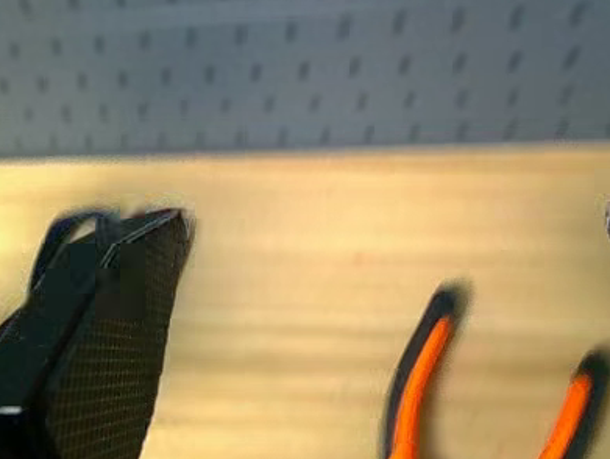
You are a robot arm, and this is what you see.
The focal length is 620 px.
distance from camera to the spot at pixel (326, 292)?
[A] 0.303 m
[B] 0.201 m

[A] 0.303 m

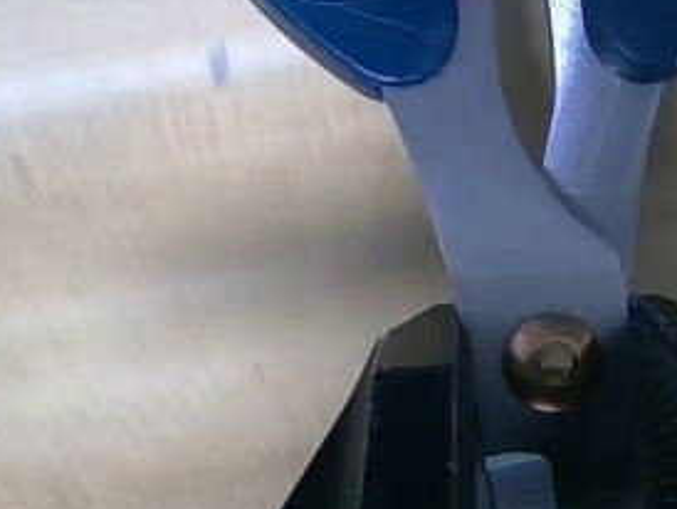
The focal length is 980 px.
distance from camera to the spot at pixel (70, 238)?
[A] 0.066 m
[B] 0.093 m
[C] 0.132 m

[C] 0.132 m

